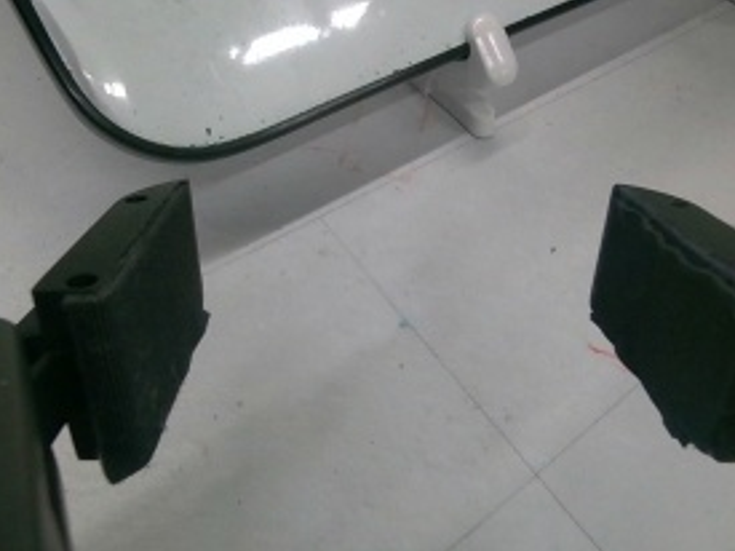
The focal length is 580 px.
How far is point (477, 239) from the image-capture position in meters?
0.18

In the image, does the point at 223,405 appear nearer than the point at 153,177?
Yes

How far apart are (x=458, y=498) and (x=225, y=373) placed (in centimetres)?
6.4

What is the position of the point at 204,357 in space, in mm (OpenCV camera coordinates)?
(-42, 21, 149)

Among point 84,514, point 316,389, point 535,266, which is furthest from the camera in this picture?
point 535,266

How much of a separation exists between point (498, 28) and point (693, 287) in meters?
0.13

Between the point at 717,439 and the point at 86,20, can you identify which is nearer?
the point at 717,439

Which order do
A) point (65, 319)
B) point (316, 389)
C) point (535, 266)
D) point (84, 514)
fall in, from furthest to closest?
1. point (535, 266)
2. point (316, 389)
3. point (84, 514)
4. point (65, 319)

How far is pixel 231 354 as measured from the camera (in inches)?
5.89

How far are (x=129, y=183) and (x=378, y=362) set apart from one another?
95 mm

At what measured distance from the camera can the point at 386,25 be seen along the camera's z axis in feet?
0.55

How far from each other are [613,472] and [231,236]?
0.395ft

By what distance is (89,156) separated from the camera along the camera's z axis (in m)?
0.18

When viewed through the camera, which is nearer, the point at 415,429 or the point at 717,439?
the point at 717,439

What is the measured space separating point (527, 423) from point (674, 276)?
7.2 centimetres

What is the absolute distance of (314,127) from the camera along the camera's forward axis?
0.20 meters

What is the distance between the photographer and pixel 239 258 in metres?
0.17

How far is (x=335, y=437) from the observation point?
14.0cm

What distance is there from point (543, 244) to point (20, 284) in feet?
0.50

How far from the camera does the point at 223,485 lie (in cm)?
13.1

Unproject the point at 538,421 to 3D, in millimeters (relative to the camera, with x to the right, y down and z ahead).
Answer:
(44, 37, 148)

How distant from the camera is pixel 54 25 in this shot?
0.13m

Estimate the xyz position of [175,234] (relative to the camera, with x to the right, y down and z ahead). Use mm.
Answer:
(-32, -7, 95)
